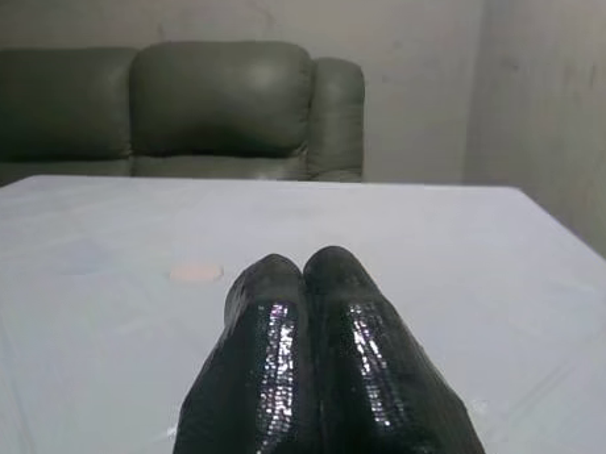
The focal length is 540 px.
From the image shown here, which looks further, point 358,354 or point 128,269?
point 128,269

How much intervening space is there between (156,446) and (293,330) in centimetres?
21.7

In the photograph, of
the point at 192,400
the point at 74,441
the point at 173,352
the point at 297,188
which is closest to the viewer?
the point at 192,400

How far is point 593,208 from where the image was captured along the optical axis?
0.978 meters

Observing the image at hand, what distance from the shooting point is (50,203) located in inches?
29.57

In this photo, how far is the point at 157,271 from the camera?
468mm

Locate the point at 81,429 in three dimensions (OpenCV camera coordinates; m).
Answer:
(-0.113, 0.104, 0.263)

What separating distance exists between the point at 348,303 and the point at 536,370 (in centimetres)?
30.8

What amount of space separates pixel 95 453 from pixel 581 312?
0.356 meters

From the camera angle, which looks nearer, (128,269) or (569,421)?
(569,421)

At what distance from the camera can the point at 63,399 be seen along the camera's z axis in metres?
0.286

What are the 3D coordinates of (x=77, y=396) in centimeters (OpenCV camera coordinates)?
(-12.7, 9.5, 28.9)

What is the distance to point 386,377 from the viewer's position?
0.213 ft

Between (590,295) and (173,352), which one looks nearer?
(173,352)

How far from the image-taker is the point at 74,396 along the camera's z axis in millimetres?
289

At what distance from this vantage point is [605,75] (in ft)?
3.191

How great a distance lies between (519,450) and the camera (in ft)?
0.878

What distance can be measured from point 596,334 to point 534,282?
93mm

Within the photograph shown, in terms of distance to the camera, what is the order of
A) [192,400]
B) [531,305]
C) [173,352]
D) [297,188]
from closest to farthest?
[192,400] < [173,352] < [531,305] < [297,188]

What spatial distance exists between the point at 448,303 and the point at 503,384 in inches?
4.35

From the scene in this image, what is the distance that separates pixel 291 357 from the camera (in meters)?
0.068

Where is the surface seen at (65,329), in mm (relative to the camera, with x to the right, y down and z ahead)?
(-166, 72, 362)

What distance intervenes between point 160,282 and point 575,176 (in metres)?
0.874
